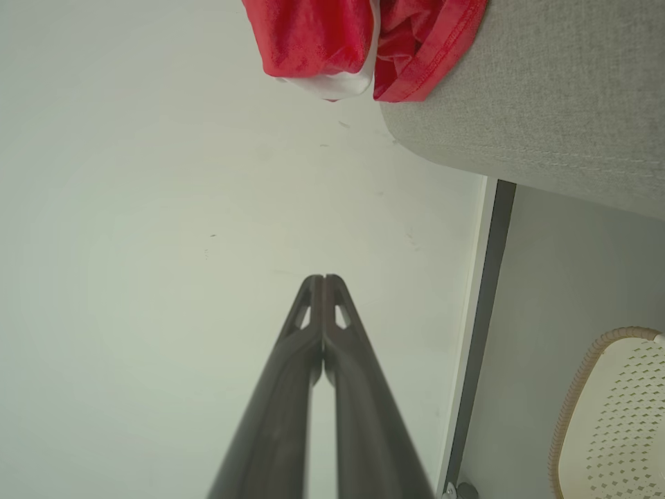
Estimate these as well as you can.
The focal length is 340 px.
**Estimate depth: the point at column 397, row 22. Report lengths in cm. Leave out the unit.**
21.3

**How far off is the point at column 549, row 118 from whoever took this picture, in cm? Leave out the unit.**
17.5

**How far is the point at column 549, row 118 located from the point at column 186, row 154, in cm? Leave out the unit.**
54.2

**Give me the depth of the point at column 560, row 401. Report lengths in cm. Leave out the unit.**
57.0

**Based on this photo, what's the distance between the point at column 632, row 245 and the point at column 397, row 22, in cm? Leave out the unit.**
46.1

